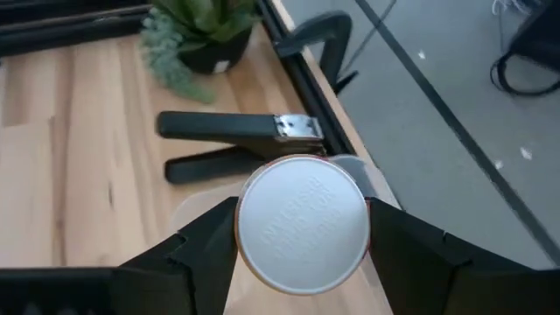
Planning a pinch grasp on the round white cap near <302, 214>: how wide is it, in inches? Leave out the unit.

1.8

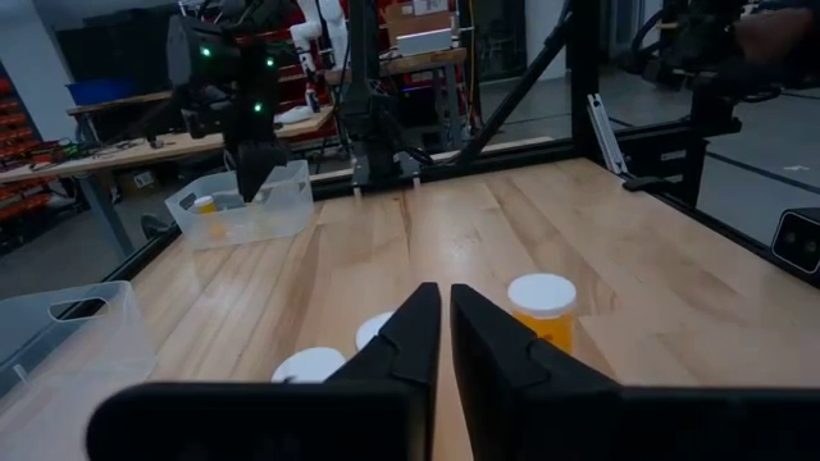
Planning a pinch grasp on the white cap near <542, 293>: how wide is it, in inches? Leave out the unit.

1.8

